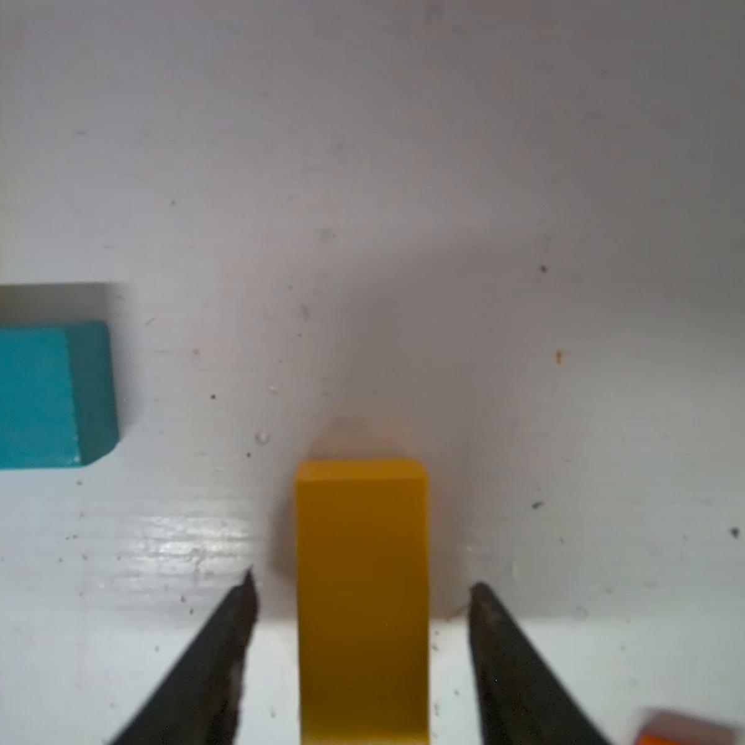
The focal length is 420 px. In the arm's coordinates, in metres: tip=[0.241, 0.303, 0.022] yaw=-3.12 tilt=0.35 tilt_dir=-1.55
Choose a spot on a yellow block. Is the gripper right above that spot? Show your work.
Yellow block: at (367, 598)
Going straight down, the gripper lands at: (352, 608)
Offset right in the image ≈ 0.003 m
Offset up in the image ≈ 0.010 m
Image right, in the arm's axes = (cos(yaw), sin(yaw)) = (cos(-3.12), sin(-3.12)) = (-1.000, -0.022)
Image up, in the arm's axes = (-sin(yaw), cos(yaw)) = (0.022, -1.000)
Move = offset right · image right + offset up · image up = 0.003 · (-1.000, -0.022) + 0.010 · (0.022, -1.000) = (-0.003, -0.010) m
Goal = tip + move = (0.241, 0.303) + (-0.003, -0.010) = (0.238, 0.293) m
Distance to move = √((-0.003)² + (-0.010)²) = 0.010 m
Lined up (within 0.02 m)? 0.010 < 0.02, so yes
